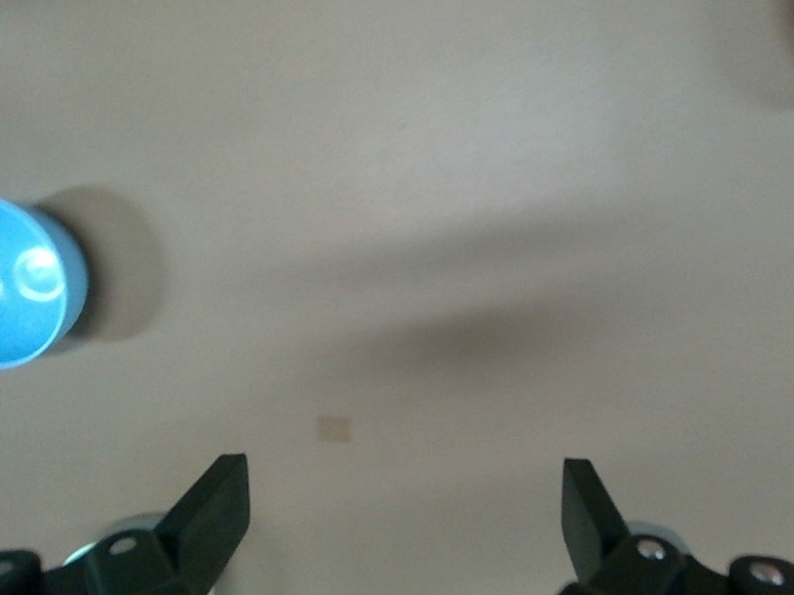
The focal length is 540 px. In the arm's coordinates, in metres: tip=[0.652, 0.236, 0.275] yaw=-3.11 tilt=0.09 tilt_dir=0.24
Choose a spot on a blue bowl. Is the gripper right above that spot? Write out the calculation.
Blue bowl: at (44, 279)
Spot straight below the gripper: (458, 302)
Offset right in the picture ≈ -0.352 m
Offset up in the picture ≈ 0.020 m
Picture right, in the arm's axes = (cos(yaw), sin(yaw)) = (cos(-3.11), sin(-3.11)) = (-1.000, -0.032)
Picture up, in the arm's axes = (-sin(yaw), cos(yaw)) = (0.032, -1.000)
Move = offset right × picture right + offset up × picture up = -0.352 × (-1.000, -0.032) + 0.020 × (0.032, -1.000) = (0.353, -0.009) m
Goal = tip + move = (0.652, 0.236) + (0.353, -0.009) = (1.005, 0.227) m
Distance to move = √(0.353² + (-0.009)²) = 0.353 m
Lined up (within 0.02 m)? 0.353 ≥ 0.02, so no
